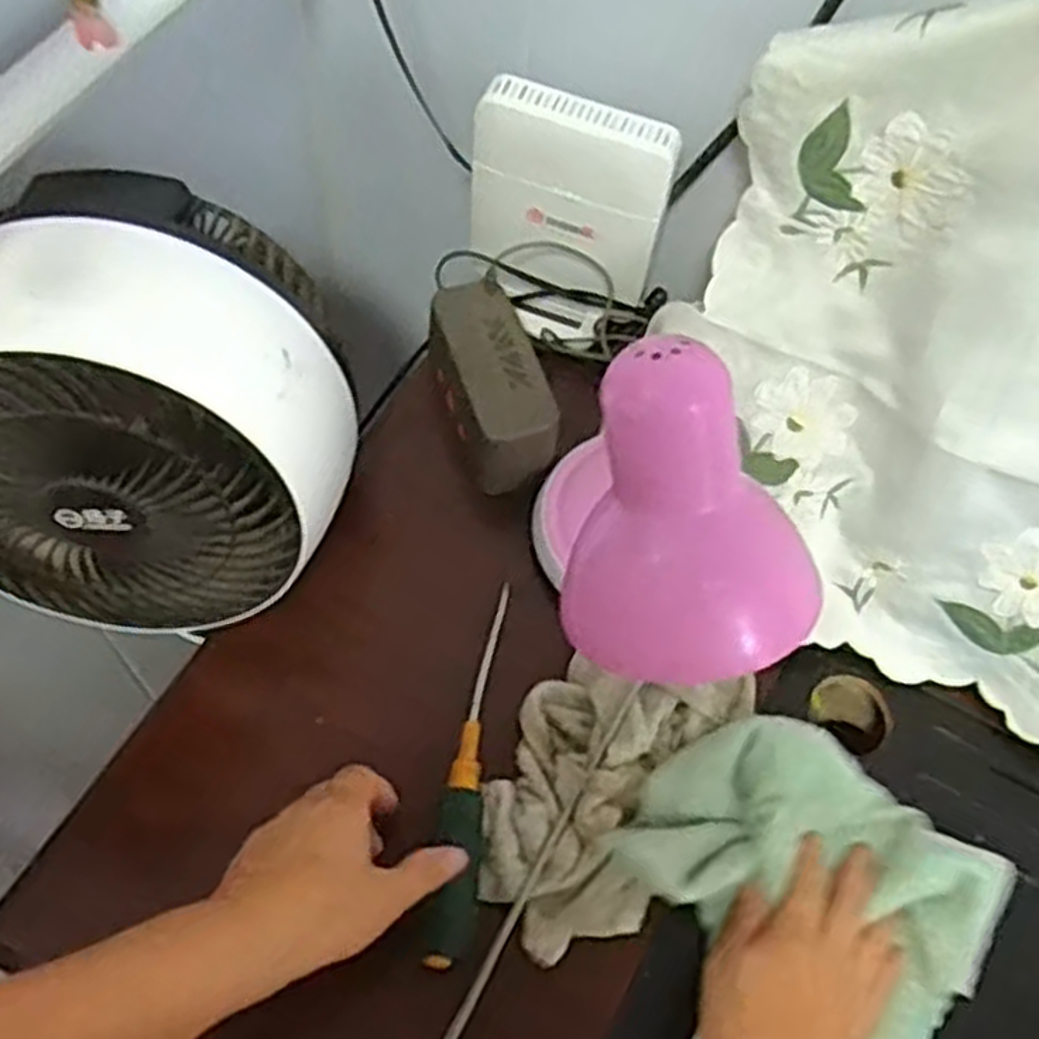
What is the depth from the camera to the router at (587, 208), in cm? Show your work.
Edge pixels: (594, 101), (532, 335)
Real span parallel to the image plane ≈ 16.2 cm
Span in the image = √((594 − 532)² + (335 − 101)²) = 242 px
Focal length ≈ 1020 px
Distance from the camera = focal length × real span / span in the image = 1020 × 16.2 / 242 = 68.3 cm
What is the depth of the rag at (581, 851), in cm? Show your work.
Edge pixels: (690, 687), (541, 968)
Real span parallel to the image plane ≈ 17.9 cm
Span in the image = √((690 − 541)² + (968 − 687)²) = 318 px
Distance from the camera = focal length × real span / span in the image = 1020 × 17.9 / 318 = 57.4 cm
